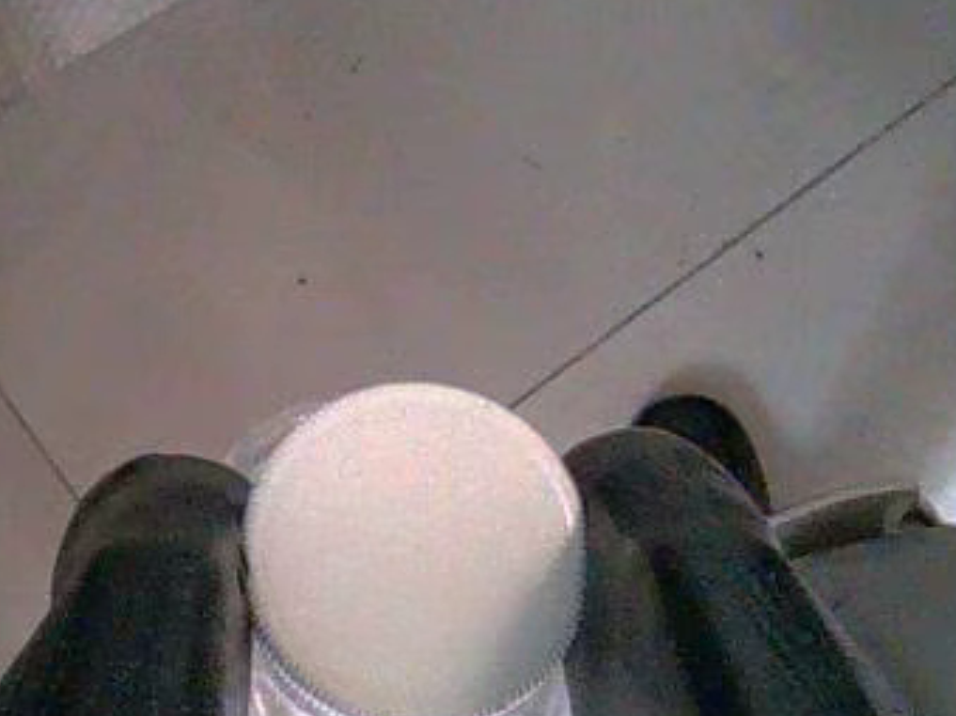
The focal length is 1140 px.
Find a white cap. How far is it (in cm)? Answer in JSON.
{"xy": [413, 514], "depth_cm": 8.9}
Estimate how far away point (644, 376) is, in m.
0.616
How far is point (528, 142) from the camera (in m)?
0.620
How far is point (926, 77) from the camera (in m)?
0.577
